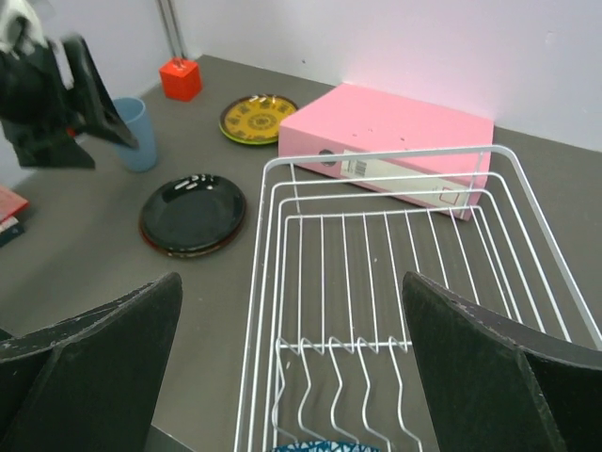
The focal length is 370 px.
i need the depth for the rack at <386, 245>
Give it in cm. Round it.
52 centimetres

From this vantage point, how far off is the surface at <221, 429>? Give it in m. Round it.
0.38 metres

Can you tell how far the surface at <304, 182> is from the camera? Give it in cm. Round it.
52 centimetres

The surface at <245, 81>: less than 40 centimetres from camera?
no

